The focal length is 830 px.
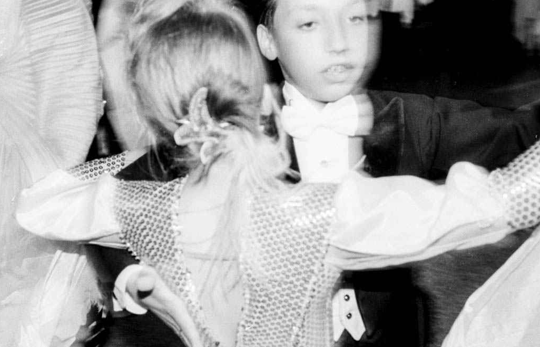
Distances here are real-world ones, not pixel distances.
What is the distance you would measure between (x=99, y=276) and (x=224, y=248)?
729mm

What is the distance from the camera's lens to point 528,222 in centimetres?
125

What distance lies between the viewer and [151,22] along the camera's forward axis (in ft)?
4.34

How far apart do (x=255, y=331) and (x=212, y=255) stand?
0.14 m

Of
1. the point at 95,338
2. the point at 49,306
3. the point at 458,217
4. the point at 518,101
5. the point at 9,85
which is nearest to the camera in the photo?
the point at 458,217

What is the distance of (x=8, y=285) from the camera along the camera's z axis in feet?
8.62

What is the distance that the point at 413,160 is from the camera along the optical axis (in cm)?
173

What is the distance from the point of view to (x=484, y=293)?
146 cm

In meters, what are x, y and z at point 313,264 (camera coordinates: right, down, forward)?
(0.07, 0.14, 1.25)

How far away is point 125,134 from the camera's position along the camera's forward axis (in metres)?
3.62

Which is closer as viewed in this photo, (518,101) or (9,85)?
(9,85)

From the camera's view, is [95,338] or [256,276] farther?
[95,338]

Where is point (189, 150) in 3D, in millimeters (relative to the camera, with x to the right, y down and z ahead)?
(-126, -36, 1299)

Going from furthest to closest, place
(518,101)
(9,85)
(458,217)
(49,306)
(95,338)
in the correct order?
(518,101) > (95,338) > (9,85) > (49,306) > (458,217)

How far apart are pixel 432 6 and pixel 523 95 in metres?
1.40

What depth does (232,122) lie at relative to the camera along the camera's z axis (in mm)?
1284

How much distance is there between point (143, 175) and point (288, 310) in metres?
0.49

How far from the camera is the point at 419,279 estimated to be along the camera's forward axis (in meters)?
2.09

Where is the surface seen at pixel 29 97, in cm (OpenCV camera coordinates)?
(-74, -23, 251)

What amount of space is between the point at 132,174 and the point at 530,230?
750mm

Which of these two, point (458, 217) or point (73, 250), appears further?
point (73, 250)

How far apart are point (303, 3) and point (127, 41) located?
0.34m

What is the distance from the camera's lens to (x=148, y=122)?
1359 millimetres
